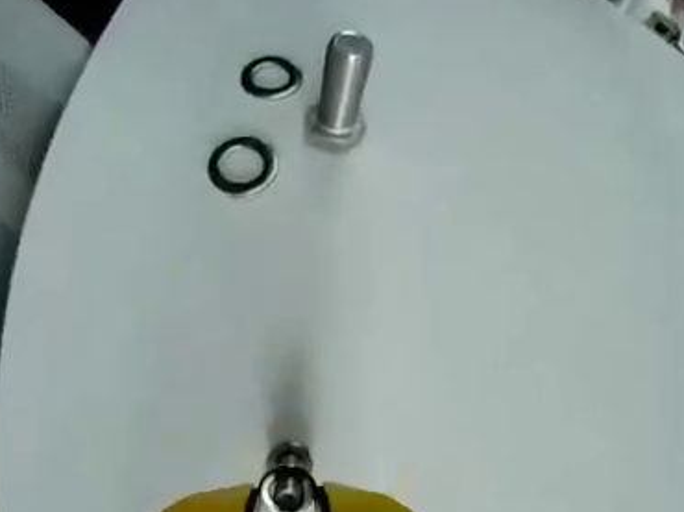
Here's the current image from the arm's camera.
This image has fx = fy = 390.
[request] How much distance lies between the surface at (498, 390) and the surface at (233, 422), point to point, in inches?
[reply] Approximately 5.1 in.
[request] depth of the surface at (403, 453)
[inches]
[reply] 6.4 in from the camera.
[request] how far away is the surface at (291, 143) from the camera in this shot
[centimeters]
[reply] Depth: 20.2 cm.
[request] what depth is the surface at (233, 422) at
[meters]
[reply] It's about 0.156 m away.
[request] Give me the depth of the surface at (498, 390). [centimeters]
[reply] That's 17.8 cm.
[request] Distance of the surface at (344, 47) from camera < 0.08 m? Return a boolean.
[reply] false
